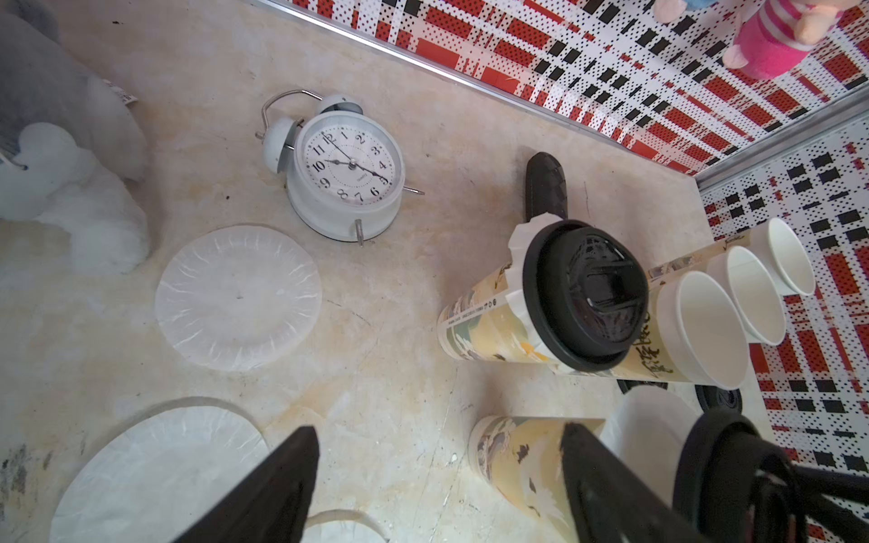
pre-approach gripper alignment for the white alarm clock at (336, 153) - Left: 99 mm, up: 47 mm.
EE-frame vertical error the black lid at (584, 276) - Up: 4 mm.
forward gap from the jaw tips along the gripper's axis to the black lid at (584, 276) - 94 mm.
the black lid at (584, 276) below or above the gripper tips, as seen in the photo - Above.
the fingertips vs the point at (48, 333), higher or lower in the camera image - Lower.
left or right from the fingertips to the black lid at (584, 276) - Right.
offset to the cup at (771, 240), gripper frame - Right: 367 mm, down: 39 mm, forward: 251 mm.
